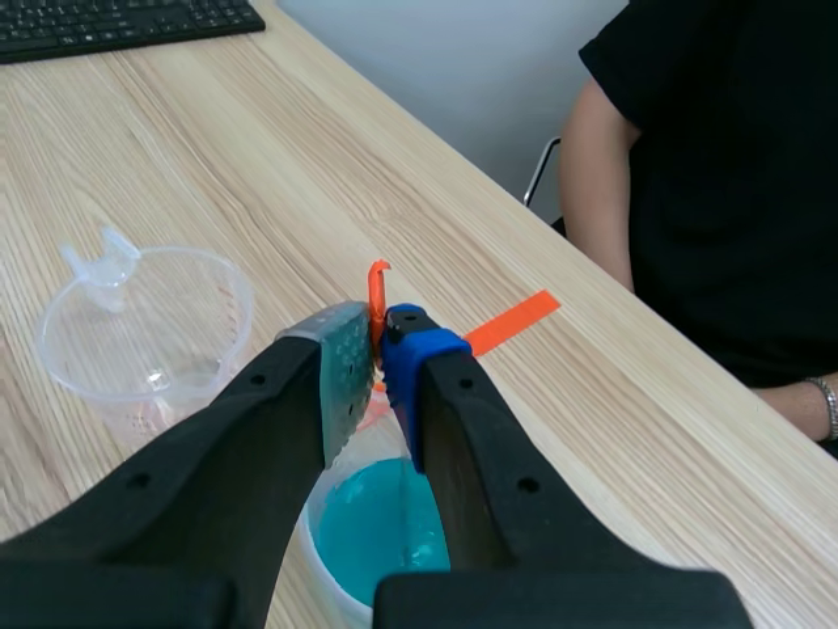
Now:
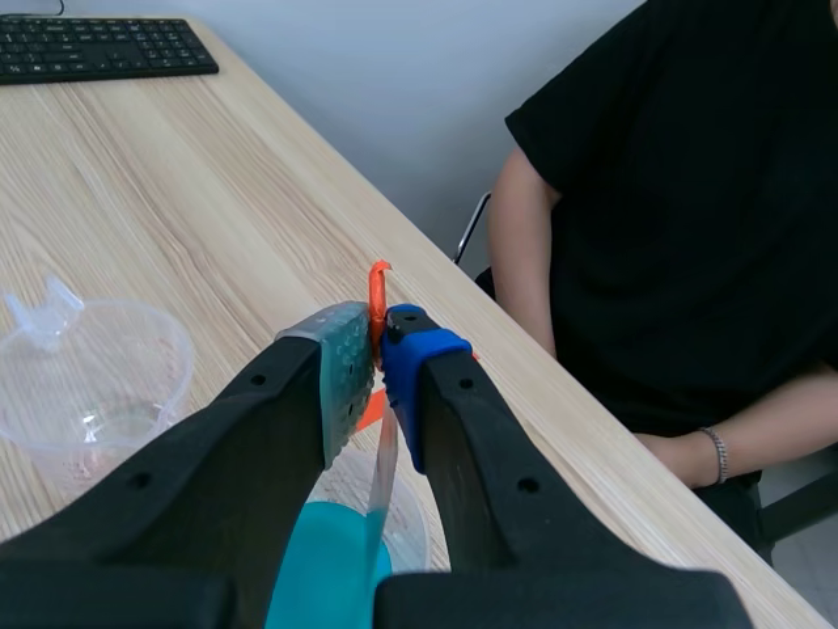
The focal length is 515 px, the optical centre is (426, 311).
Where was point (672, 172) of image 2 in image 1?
[776, 83]
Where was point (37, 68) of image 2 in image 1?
[89, 38]
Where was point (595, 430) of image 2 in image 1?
[697, 379]
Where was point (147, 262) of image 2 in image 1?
[205, 220]
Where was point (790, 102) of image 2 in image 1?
out of view
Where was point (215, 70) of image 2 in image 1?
[262, 27]
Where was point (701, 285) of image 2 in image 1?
[813, 214]
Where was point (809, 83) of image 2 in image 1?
out of view
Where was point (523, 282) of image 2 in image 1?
[599, 228]
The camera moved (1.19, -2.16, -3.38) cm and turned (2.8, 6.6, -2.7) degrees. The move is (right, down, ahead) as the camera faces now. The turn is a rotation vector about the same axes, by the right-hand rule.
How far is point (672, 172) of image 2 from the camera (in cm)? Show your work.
Match in image 1: (776, 83)
Lens distortion: small
Without the rotation = (776, 83) rotated by (-2.8, -6.6, 2.7) degrees = (698, 140)
Parallax in y = 140 - 172 = -32 px
Pixels from centre = 140 - 311 = -171 px
Depth = (focal length * move down - pixels from centre * move ahead) / parallax = (515 * (-2.16) - (-171) * (-3.38)) / (-32) = (-1112.4 - 577.98) / (-32) = -1690.38 / (-32) = 52.8 cm
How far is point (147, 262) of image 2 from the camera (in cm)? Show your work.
Match in image 1: (205, 220)
Lens distortion: small
Without the rotation = (205, 220) rotated by (-2.8, -6.6, 2.7) degrees = (137, 229)
Parallax in y = 229 - 262 = -33 px
Pixels from centre = 229 - 311 = -82 px
Depth = (focal length * move down - pixels from centre * move ahead) / parallax = (515 * (-2.16) - (-82) * (-3.38)) / (-33) = (-1112.4 - 277.16) / (-33) = -1389.56 / (-33) = 42.1 cm
